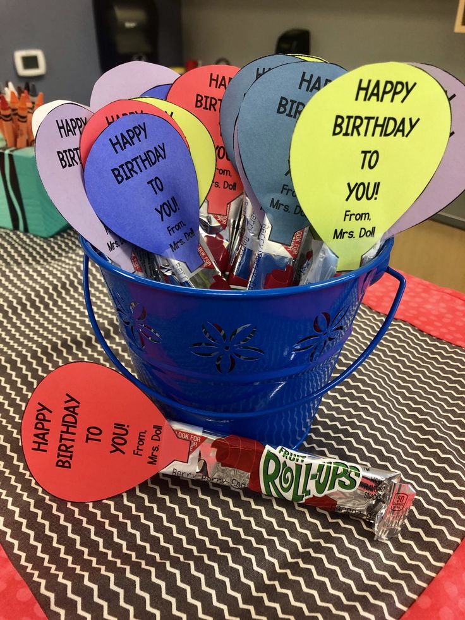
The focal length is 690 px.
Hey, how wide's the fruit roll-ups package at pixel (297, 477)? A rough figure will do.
1 inch

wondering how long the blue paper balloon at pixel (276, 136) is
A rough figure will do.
4 inches

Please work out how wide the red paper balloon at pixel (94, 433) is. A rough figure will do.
3 inches

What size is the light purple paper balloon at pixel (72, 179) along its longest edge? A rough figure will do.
3 inches

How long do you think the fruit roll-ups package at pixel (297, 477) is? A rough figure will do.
5 inches

